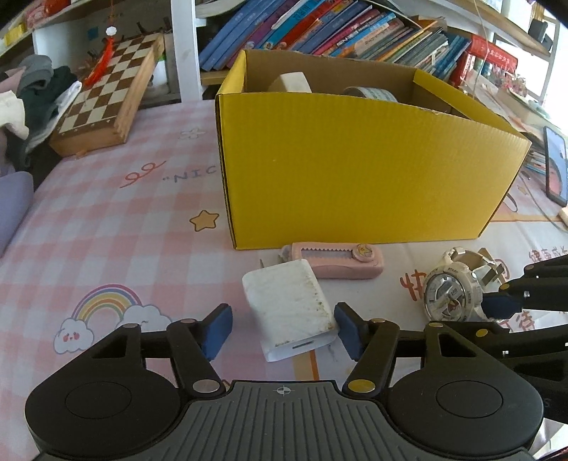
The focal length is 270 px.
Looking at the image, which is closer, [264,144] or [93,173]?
[264,144]

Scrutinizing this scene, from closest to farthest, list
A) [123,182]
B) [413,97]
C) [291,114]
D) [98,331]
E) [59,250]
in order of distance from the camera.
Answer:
[291,114]
[98,331]
[59,250]
[123,182]
[413,97]

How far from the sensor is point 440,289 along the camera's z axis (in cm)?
15.2

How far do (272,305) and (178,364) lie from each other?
0.079 metres

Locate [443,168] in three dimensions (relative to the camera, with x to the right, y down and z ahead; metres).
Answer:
(0.107, -0.051, 0.151)

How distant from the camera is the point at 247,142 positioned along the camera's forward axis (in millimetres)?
131

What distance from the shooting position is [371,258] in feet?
0.578

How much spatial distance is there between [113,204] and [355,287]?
24.4 cm

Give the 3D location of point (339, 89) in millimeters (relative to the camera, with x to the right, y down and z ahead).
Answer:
(69, -196, 290)

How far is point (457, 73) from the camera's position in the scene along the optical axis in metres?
0.462

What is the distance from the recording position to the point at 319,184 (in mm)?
157

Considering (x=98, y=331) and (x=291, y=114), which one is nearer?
(x=291, y=114)

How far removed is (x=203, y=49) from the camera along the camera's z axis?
16.89 inches

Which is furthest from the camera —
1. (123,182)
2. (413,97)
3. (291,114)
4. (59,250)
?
(413,97)

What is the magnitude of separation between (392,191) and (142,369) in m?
0.168

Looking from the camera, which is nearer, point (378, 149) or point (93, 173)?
point (378, 149)

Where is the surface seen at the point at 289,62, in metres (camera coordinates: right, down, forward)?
(0.005, -0.217, 0.262)

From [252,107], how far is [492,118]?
0.219 m

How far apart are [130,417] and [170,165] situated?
0.941 feet

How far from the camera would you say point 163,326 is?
0.155 meters

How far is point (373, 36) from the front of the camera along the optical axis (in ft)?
1.370

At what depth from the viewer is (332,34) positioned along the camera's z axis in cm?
41.6

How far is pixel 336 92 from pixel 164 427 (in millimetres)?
353
